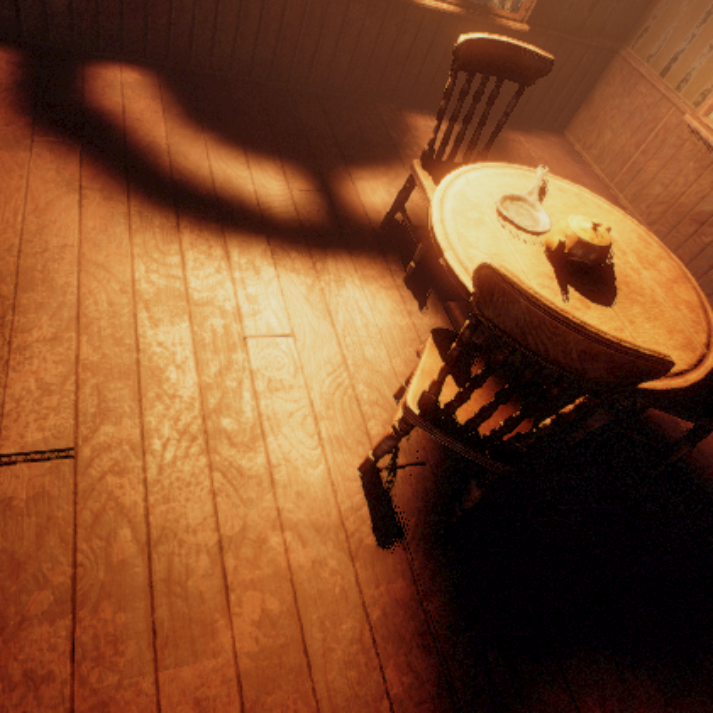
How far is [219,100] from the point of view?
3.84 metres

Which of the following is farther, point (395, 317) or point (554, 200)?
point (395, 317)

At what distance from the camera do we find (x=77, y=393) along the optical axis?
2163 mm

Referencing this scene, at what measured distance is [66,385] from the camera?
7.02 feet

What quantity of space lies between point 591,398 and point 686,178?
3657mm

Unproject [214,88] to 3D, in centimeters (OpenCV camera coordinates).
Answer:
(-105, -197, 391)

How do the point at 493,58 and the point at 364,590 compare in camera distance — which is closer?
the point at 364,590

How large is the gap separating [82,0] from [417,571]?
3952mm

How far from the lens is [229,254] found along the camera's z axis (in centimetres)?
293

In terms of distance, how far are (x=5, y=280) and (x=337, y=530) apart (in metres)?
1.84

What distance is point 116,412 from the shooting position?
217cm

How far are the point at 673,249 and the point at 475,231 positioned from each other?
9.85 feet

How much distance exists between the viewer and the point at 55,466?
1967 millimetres

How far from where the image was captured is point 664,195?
179 inches

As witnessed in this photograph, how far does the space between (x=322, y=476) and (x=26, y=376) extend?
4.14 ft

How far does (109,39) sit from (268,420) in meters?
3.07

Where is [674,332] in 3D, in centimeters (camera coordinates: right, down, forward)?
(134, -10, 236)

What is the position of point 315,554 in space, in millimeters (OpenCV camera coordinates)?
(-162, 764, 2098)

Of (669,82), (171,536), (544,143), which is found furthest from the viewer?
(544,143)

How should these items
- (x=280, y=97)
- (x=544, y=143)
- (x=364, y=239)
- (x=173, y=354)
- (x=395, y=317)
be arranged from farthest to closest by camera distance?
(x=544, y=143)
(x=280, y=97)
(x=364, y=239)
(x=395, y=317)
(x=173, y=354)

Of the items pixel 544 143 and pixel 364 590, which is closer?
pixel 364 590

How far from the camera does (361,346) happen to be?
2.84 meters

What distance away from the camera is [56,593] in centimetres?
174
